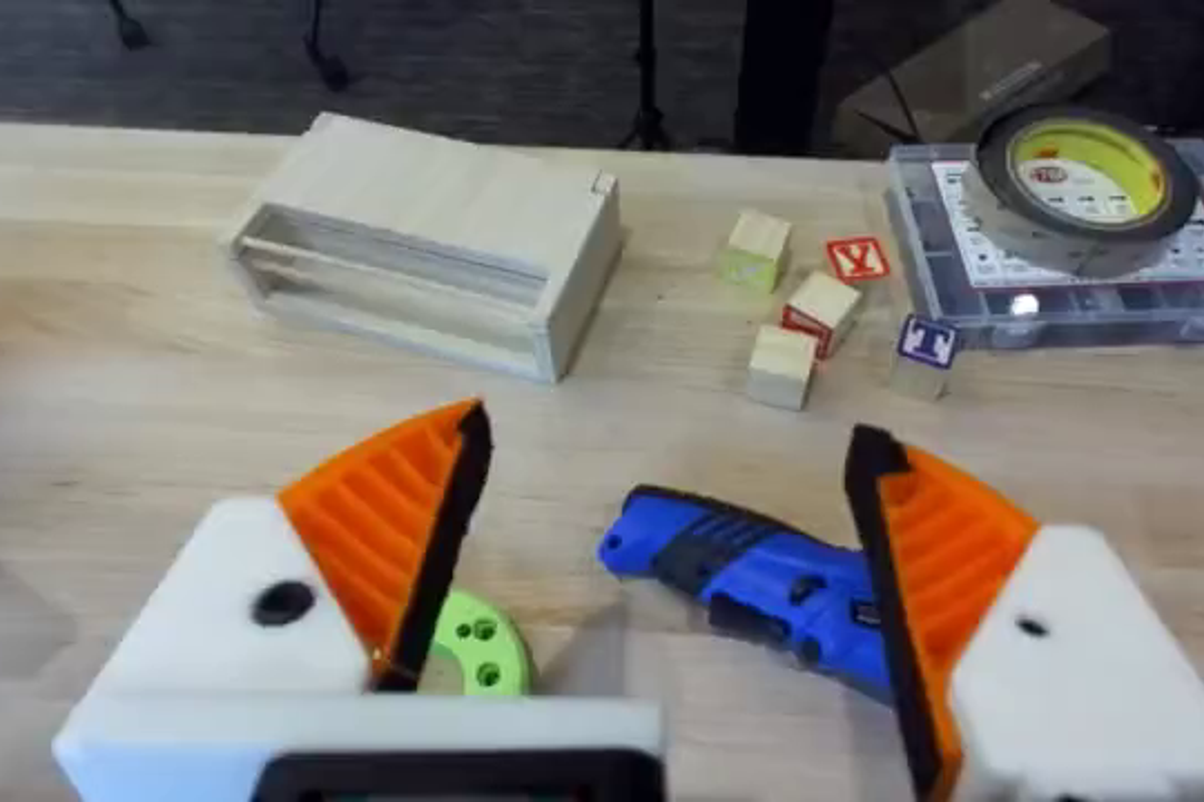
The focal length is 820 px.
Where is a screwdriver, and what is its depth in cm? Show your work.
Location: (752, 584)
Edge pixels: (739, 636), (788, 526)
Apparent span = √((788 - 739)² + (636 - 526)²) = 120 px
True span ≈ 5.1 cm
Depth = focal length × true span / apparent span = 820 × 5.1 / 120 = 34.9 cm
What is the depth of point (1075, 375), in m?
0.440
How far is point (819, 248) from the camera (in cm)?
49.1
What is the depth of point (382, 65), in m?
2.021
